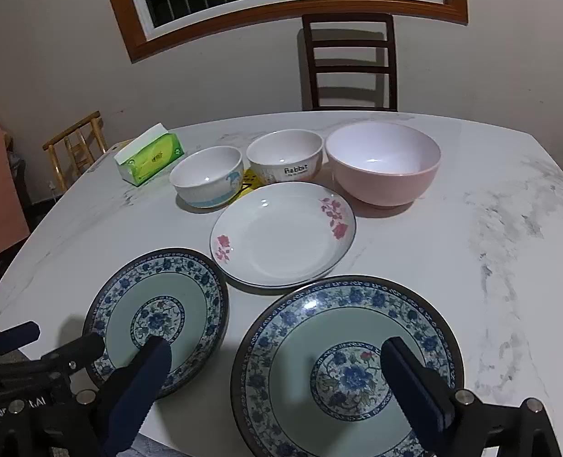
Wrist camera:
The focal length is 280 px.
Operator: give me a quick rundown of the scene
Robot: A robot gripper is reaching over a white table set with plates and bowls. A tissue pack sits toward the back left, and there are chairs behind the table near a wall with a wood-framed window.
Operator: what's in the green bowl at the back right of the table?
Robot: That bowl is pink, and it looks empty.
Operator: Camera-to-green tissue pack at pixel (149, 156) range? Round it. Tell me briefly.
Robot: About 0.53m from the camera.
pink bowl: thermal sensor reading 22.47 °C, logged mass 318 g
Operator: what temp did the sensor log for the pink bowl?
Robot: The pink bowl was logged at 22.47 °C.
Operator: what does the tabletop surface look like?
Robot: It's white with grey marble-style veining.
